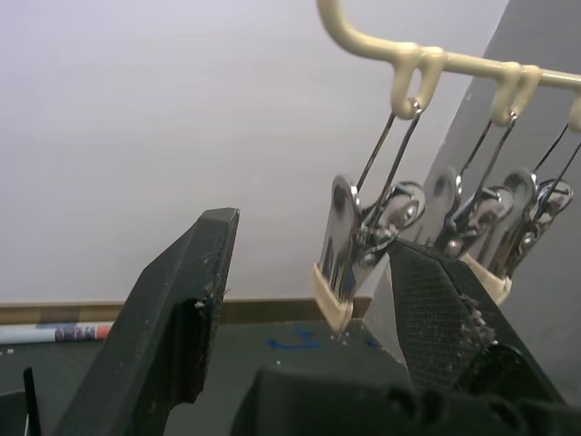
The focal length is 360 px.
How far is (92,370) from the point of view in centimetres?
6.1

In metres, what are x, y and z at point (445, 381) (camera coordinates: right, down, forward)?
(0.030, 0.032, 0.069)

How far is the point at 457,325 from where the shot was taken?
2.75 inches

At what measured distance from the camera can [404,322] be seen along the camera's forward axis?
0.297 ft

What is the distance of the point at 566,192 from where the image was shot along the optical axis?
0.738 ft

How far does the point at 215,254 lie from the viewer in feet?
0.24

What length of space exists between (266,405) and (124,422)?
0.02 meters

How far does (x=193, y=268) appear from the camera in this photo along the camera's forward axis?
2.77 inches

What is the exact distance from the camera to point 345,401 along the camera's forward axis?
0.176 ft

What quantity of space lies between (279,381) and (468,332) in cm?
3.7

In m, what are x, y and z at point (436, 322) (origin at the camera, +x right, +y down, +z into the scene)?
(0.031, 0.022, 0.076)

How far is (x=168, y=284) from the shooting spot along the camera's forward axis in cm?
6.8

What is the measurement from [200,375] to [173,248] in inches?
1.06

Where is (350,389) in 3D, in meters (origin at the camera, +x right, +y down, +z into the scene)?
(0.009, 0.027, 0.056)

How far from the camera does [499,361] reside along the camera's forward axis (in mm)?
63

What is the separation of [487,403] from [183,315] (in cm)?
5.2
